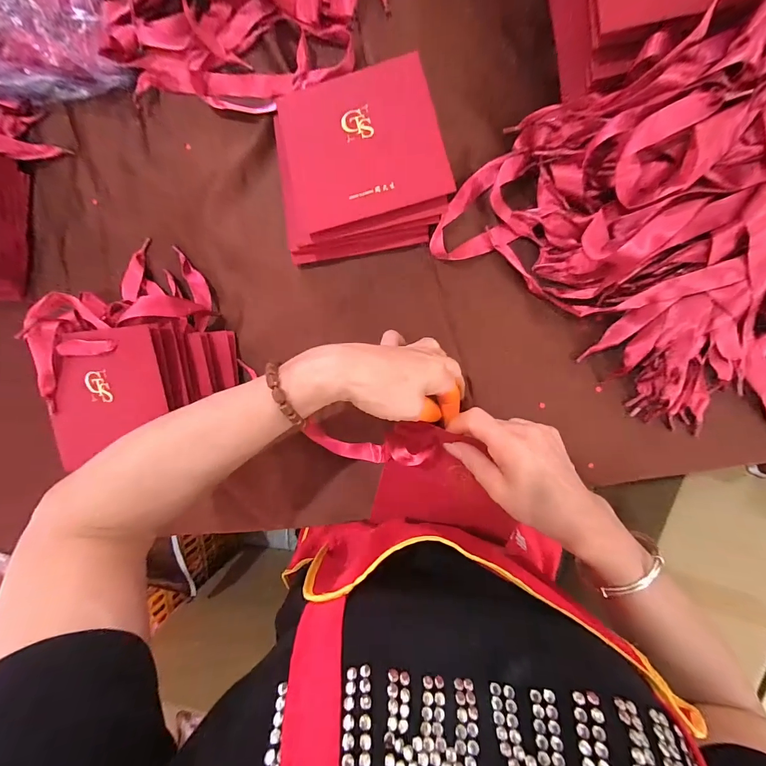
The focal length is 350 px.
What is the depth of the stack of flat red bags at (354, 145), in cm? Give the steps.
Edge pixels: (337, 76), (386, 250)
True size ≈ 17.1 cm
Size in the image = sqrt((386 - 337)^2 + (250 - 76)^2) = 181 px
Distance from the camera = focal length * true size / size in the image = 350 * 17.1 / 181 = 33.1 cm
